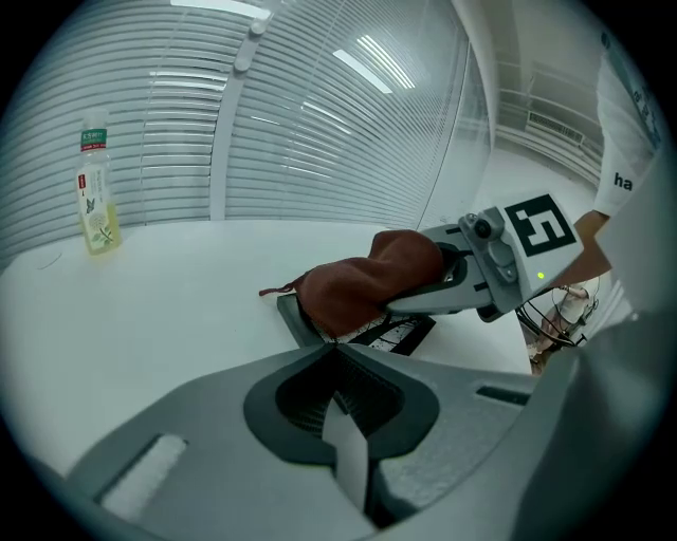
**Question:** Hey, which is nearer the camera, point (x=317, y=132) or point (x=399, y=300)? Tell me briefly.
**Answer:** Point (x=399, y=300) is closer.

**Question:** Report the depth value at point (x=337, y=235). Give it in centimetres. Tell me briefly.
**Answer:** About 43.3 centimetres.

**Question:** Would point (x=335, y=311) be more than 20 centimetres from the camera in this shot? Return a boolean.
**Answer:** false

**Question:** Tell which is farther away: point (x=268, y=331) or point (x=213, y=250). Tell me briefly.
**Answer:** Point (x=213, y=250), by depth.

**Question:** i need the depth for point (x=436, y=265)
Give it in centimetres. Tell me briefly.
**Answer:** Point (x=436, y=265) sits about 14.8 centimetres away.

**Question:** Based on this photo, what's the distance between point (x=335, y=311) and point (x=317, y=132) in centimetres? Tell me briefly.
**Answer:** Roughly 44.1 centimetres in a straight line.

**Question:** Distance from point (x=436, y=265) to point (x=268, y=331) in centimetres? Tell me briefly.
**Answer:** Just about 18.1 centimetres.

